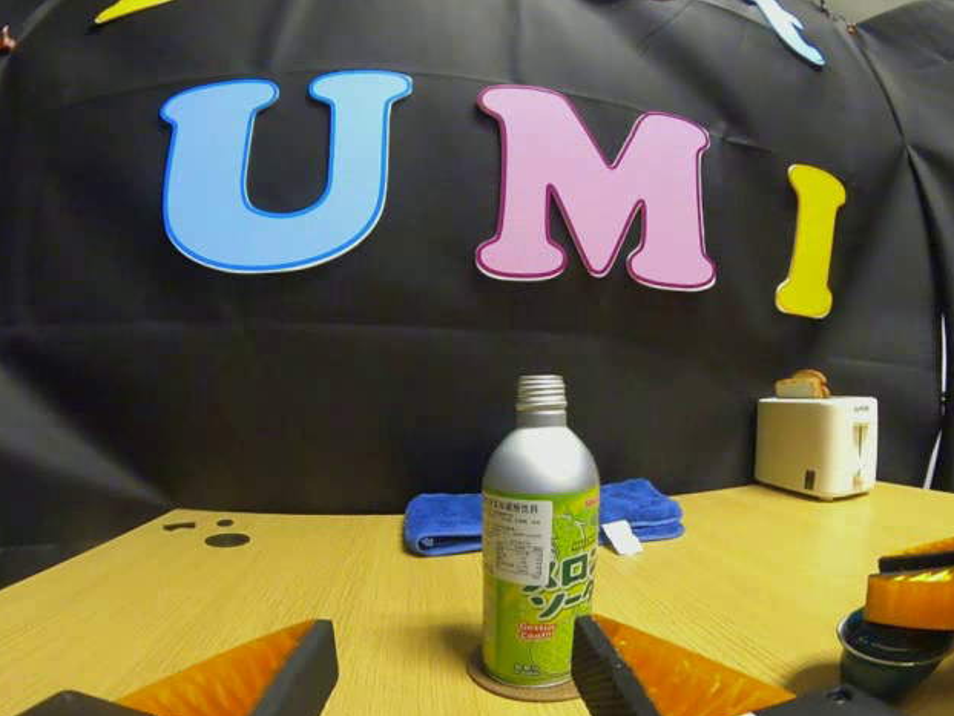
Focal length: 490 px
- To be placed on the round brown coaster at x=557, y=692, does the bottle have to go down or up in the frame?
- down
- So to get the blue cloth at x=442, y=515 to the round brown coaster at x=557, y=692, are we moving it closer to the camera or farther from the camera?
- closer
- Would a finger opening of 3 cm be too small for the bottle? Yes or no?
- yes
- quick depth q: does the blue cloth at x=442, y=515 need to go farther from the cam or closer to the cam to get to the bottle?
- closer
